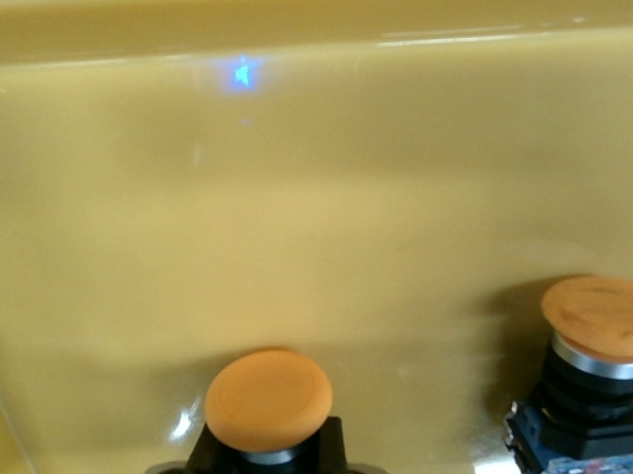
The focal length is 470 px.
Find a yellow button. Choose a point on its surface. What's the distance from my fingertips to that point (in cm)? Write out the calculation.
Where the fingertips would meet: pixel (277, 446), depth ≈ 16.4 cm
Yellow button: pixel (269, 401), depth ≈ 13.6 cm
Forward = object depth - fingertip depth = 13.6 - 16.4 = -2.8 cm
Right of the fingertips ≈ 0.0 cm
Down from the fingertips ≈ -2.3 cm
Total distance = √(forward² + right² + down²) = √((-2.8)² + 0.0² + (-2.3)²) = 3.6 cm
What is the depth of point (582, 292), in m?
0.15
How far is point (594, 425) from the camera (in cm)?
15.1
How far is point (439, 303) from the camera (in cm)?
16.0
